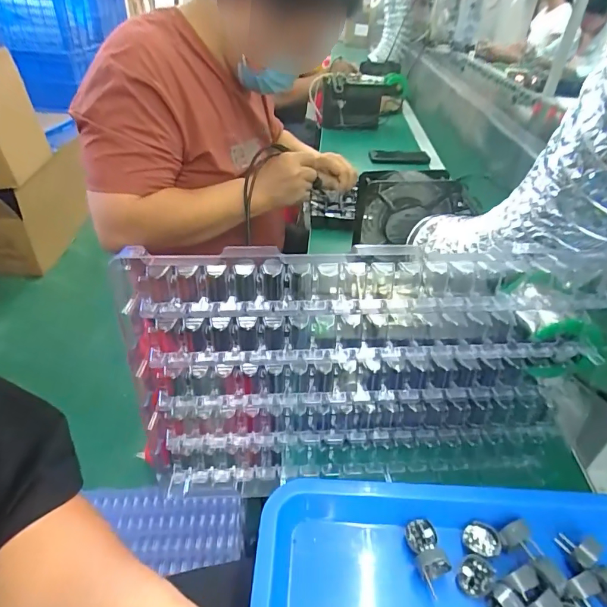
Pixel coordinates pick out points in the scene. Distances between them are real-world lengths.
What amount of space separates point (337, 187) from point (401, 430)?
0.63 meters

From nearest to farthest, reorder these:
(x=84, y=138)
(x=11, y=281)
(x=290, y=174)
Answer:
(x=84, y=138), (x=290, y=174), (x=11, y=281)

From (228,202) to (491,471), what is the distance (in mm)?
536

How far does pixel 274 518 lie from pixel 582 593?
0.24 metres

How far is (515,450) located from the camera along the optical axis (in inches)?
15.66

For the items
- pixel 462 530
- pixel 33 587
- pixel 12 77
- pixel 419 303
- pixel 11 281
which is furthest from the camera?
pixel 11 281

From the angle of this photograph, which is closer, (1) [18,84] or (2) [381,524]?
(2) [381,524]

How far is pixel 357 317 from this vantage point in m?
0.32

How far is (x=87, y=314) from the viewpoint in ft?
6.60

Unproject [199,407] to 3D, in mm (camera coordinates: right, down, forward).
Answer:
(-84, 84, 343)

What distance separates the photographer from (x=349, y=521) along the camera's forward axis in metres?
0.37

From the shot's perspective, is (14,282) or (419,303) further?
(14,282)

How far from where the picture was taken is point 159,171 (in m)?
0.63

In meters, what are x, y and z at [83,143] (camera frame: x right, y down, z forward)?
(-0.316, -0.231, 0.607)

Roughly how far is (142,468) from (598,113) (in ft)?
4.34

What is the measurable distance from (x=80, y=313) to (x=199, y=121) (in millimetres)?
1619

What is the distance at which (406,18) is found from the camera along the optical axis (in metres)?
1.77

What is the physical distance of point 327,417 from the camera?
372mm

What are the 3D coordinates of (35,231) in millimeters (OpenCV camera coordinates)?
(-1163, -314, 1832)

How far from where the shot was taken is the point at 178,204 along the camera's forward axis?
0.66 meters

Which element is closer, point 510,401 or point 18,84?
point 510,401

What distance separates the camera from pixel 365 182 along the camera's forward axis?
2.202 ft

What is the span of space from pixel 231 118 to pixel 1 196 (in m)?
1.44
